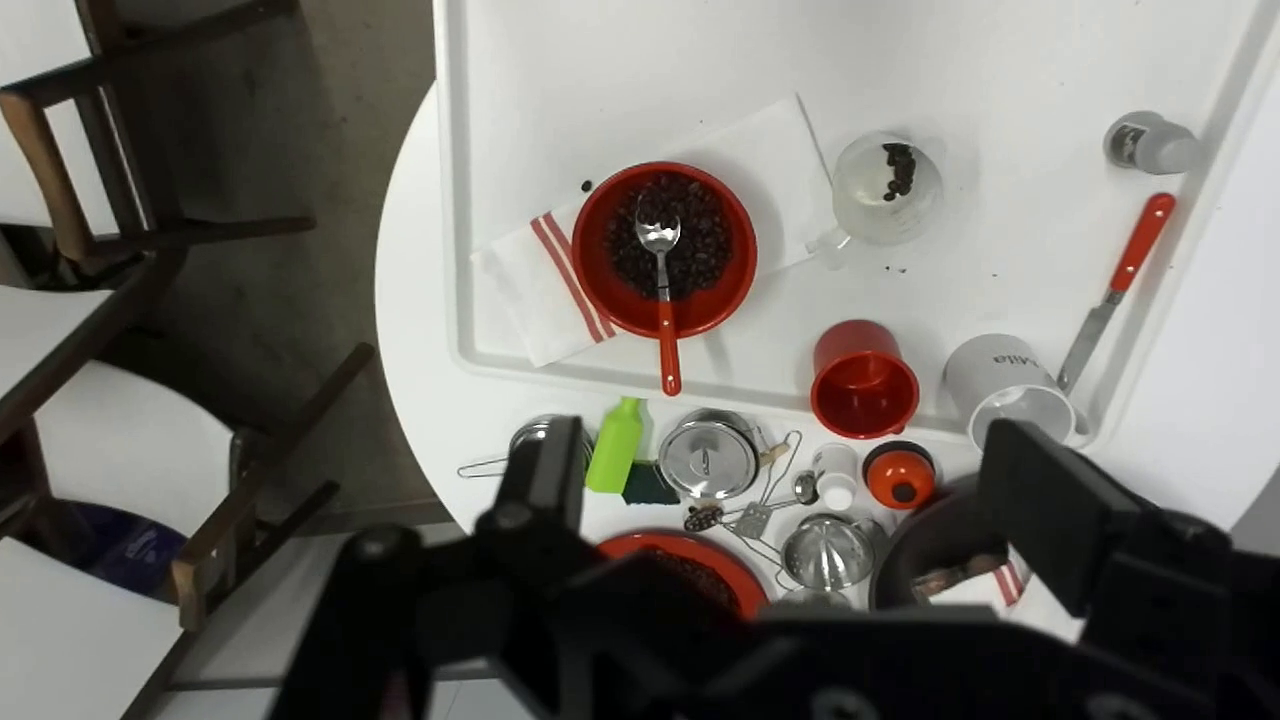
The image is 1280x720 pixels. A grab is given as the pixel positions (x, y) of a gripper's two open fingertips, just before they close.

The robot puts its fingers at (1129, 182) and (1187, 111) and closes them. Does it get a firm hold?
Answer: Yes

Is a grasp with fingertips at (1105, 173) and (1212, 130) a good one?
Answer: Yes

